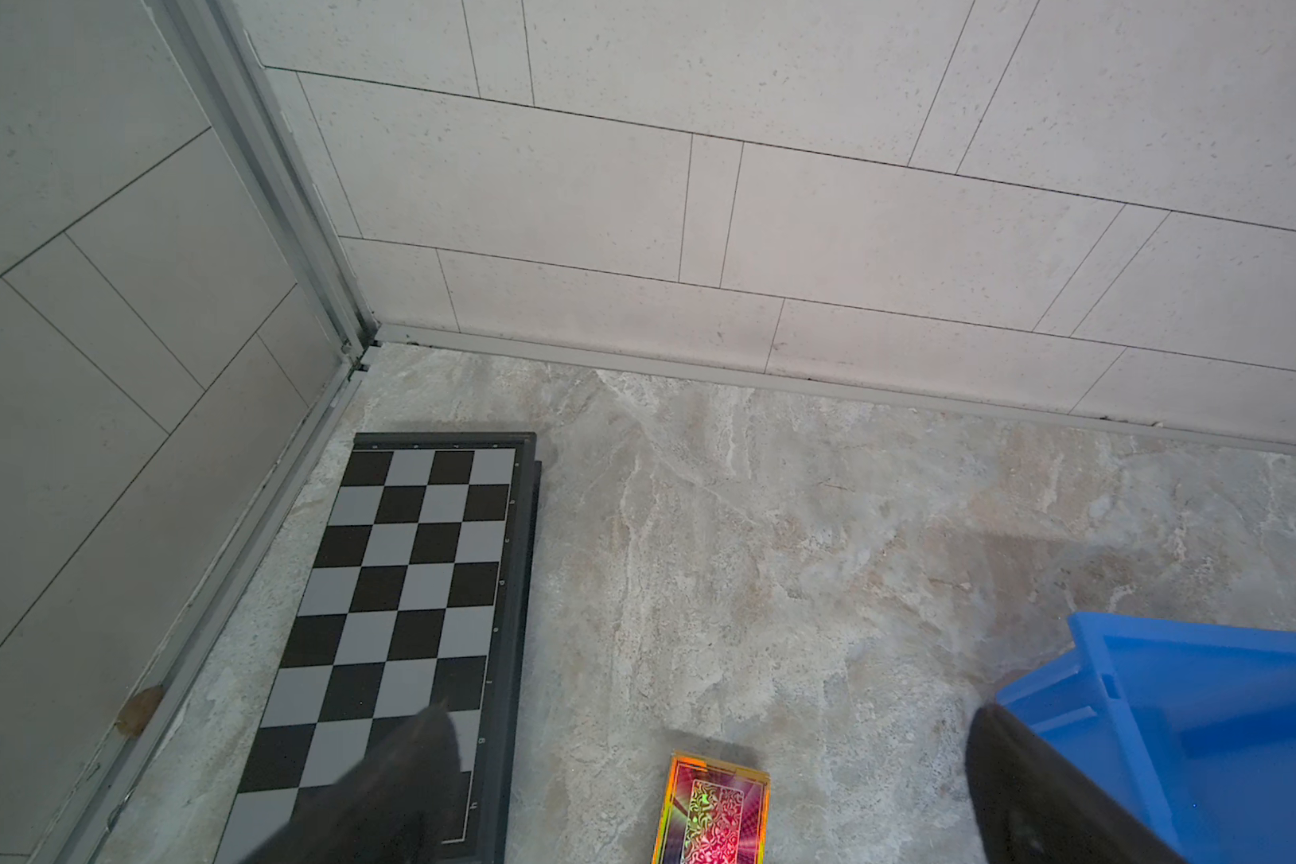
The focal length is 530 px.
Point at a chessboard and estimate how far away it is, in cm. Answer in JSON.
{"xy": [404, 640], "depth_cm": 30.5}
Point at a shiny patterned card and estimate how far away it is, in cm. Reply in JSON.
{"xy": [712, 829], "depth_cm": 28.8}
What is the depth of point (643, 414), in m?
0.463
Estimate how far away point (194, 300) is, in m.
0.355
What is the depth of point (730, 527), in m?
0.411
